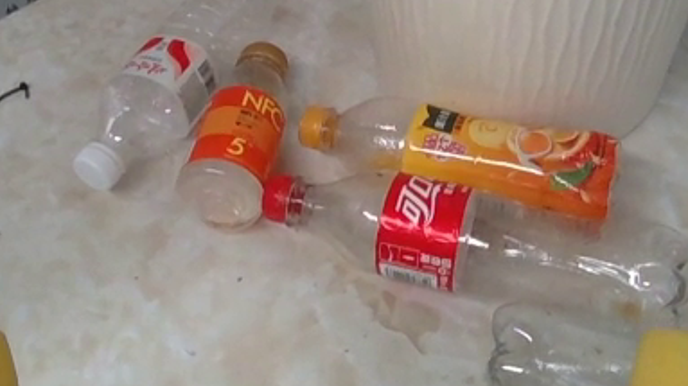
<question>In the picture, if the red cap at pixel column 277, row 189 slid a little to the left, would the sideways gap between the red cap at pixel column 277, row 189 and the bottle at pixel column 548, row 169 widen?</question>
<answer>yes</answer>
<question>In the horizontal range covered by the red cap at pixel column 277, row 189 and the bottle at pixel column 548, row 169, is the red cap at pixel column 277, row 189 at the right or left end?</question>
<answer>left</answer>
